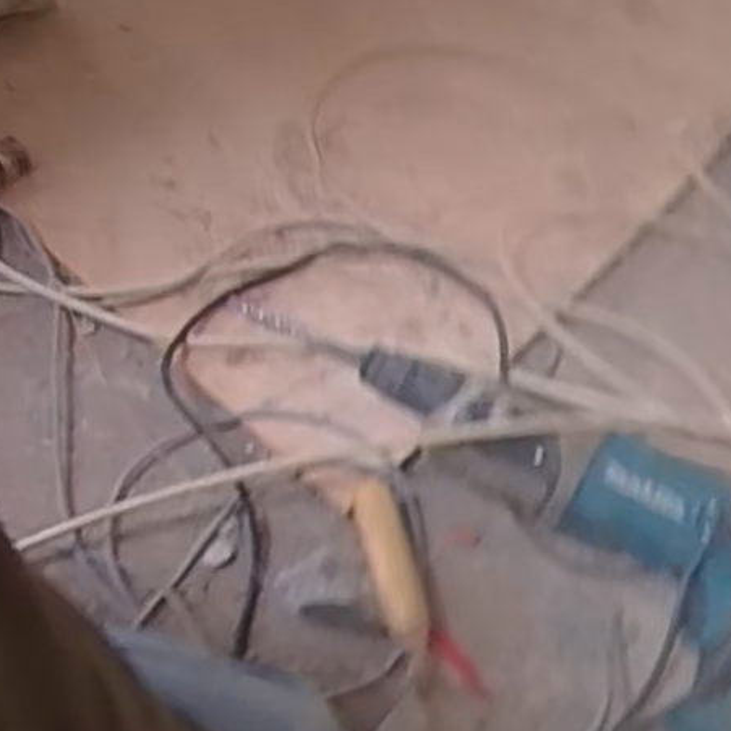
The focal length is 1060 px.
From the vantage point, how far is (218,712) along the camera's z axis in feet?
1.63

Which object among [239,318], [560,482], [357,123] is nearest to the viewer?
[560,482]

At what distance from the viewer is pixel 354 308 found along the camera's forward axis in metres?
0.94

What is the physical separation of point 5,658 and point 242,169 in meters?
0.74

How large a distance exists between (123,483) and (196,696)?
0.36 m

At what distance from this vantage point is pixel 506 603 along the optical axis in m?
0.83

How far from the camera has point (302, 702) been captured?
51.5 centimetres

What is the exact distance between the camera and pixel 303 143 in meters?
1.03

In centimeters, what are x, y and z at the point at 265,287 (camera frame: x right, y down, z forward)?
(-9.0, -6.9, 94.5)

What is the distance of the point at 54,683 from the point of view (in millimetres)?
354

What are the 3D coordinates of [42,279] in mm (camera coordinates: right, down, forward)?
(-292, -78, 945)

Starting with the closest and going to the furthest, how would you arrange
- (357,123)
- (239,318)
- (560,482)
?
(560,482)
(239,318)
(357,123)

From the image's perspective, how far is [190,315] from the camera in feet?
3.03

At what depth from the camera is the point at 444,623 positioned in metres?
0.82

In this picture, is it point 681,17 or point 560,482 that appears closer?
point 560,482

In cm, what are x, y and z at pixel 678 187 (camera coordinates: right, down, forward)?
(30.2, -17.3, 104.8)

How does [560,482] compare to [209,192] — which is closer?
[560,482]

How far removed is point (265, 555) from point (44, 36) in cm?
60.6

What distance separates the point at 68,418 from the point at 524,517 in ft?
1.25

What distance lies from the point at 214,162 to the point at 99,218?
0.418ft

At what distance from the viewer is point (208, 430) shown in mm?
879

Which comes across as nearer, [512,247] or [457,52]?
[512,247]

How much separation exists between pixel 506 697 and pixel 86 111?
68.5 cm
